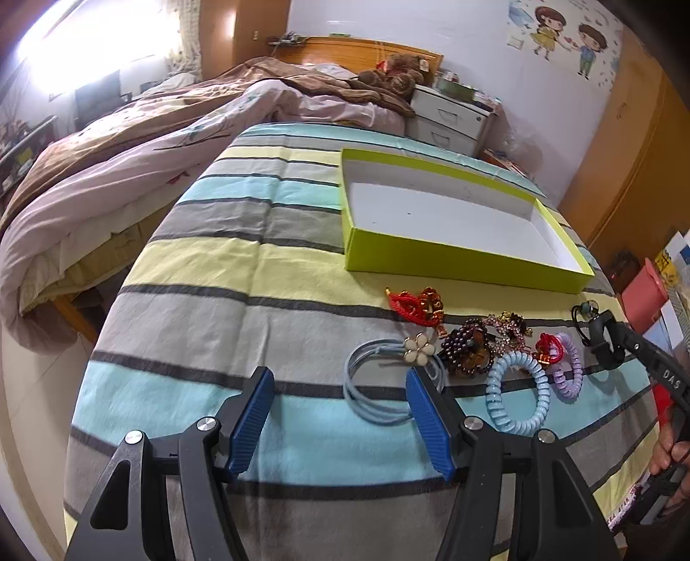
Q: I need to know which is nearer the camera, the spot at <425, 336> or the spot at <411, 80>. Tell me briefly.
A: It looks like the spot at <425, 336> is nearer.
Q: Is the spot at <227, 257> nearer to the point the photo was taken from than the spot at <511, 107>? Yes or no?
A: yes
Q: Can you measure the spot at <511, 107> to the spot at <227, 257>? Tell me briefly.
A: Best guess: 178.8 centimeters.
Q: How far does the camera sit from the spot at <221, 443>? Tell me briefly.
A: Roughly 6.7 centimeters from the viewpoint.
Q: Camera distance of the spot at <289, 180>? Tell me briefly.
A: The camera is 24.2 centimeters from the spot at <289, 180>.
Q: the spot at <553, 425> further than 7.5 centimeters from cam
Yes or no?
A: yes
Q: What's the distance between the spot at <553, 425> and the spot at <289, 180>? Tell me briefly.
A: I get 30.9 centimeters.
